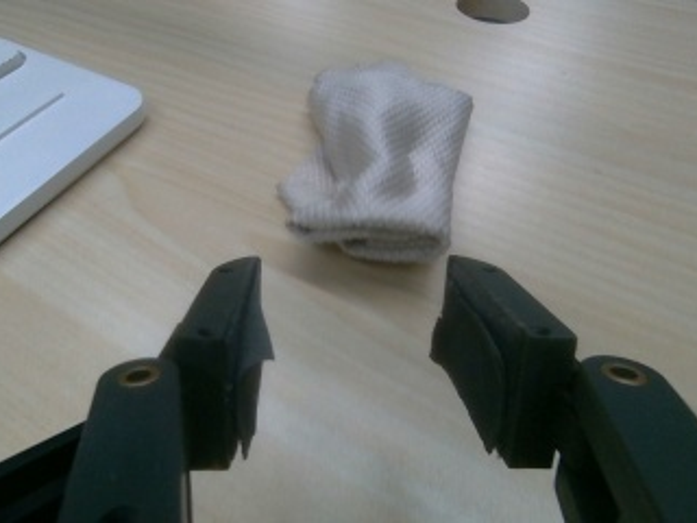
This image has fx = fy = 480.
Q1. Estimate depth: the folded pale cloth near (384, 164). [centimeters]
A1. 18.8 cm

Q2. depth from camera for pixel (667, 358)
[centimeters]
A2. 17.3 cm

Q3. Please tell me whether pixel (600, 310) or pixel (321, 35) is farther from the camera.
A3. pixel (321, 35)

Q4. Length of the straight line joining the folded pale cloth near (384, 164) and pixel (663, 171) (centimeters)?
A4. 14.4 cm

